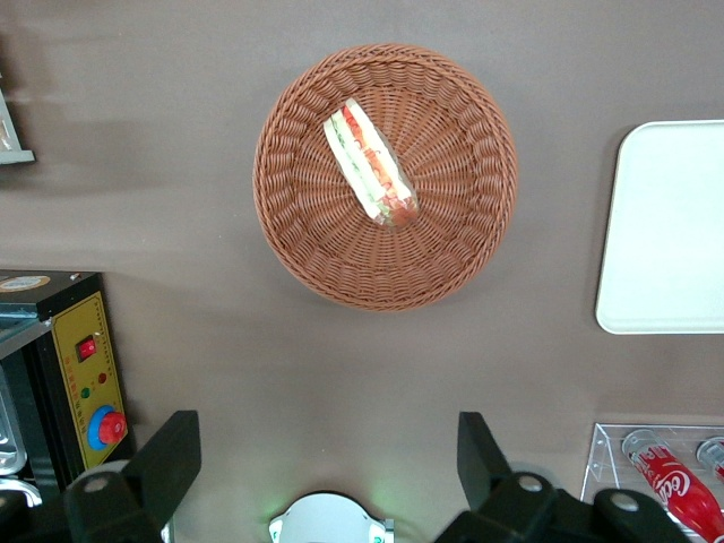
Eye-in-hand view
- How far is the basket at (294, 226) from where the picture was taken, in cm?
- 53.7 cm, roughly.
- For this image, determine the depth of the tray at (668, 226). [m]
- I'd estimate 0.538 m.
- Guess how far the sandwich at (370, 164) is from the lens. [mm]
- Approximately 436 mm.
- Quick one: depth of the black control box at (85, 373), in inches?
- Looks like 21.9 in.
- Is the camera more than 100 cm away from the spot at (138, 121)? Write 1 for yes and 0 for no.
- 0
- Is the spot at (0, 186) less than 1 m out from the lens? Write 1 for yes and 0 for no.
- 1
